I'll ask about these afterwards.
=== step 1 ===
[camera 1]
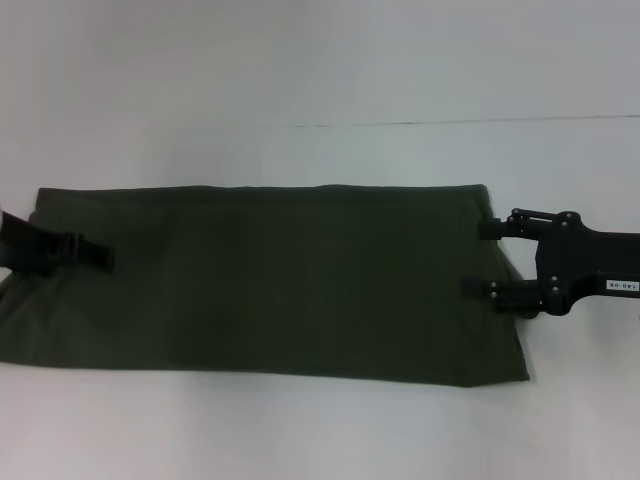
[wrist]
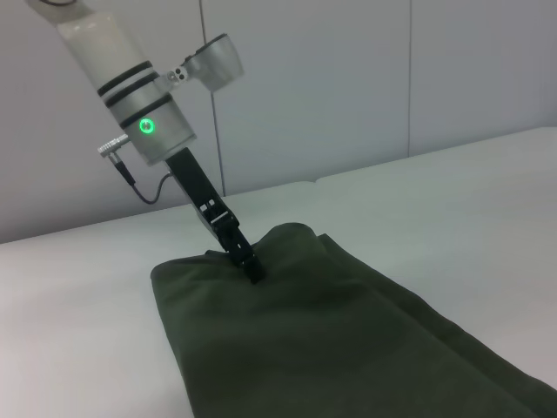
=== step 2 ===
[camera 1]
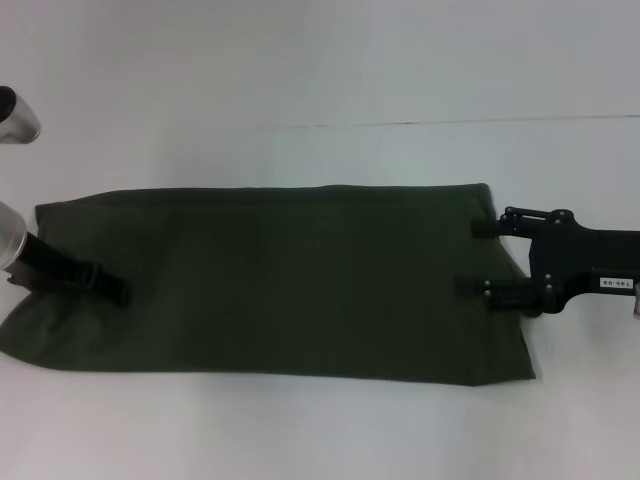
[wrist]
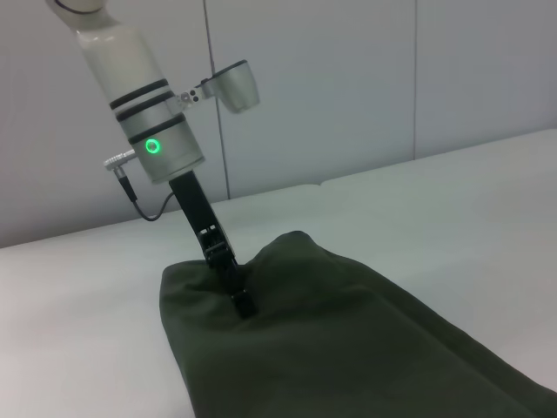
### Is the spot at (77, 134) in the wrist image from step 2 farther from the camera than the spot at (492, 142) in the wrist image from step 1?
no

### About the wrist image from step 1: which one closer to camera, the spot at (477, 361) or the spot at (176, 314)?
spot at (477, 361)

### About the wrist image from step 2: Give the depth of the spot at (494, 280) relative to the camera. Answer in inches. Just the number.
21.8

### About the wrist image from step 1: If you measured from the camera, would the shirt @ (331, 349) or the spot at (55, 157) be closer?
shirt @ (331, 349)

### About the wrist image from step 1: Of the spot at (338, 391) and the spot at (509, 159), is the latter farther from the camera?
yes

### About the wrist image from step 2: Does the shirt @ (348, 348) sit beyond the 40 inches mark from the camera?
no

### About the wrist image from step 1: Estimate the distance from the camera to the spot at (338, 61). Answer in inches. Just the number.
36.5

